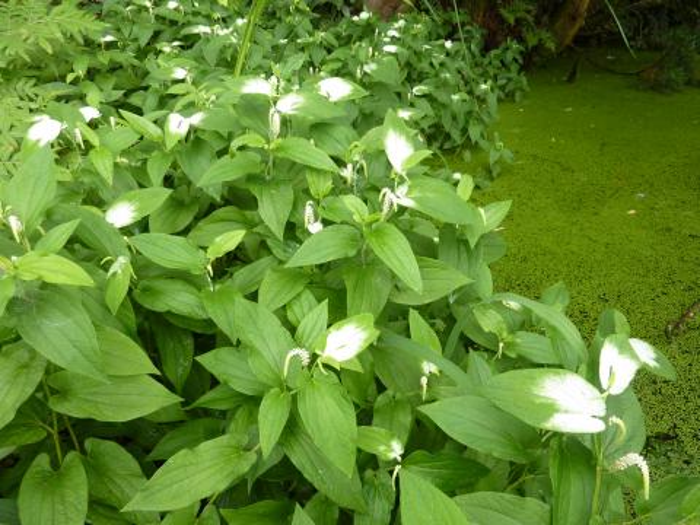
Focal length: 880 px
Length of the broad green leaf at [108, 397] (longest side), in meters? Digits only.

0.122

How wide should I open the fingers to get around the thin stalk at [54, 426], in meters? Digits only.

0.005

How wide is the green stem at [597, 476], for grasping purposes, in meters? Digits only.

0.005

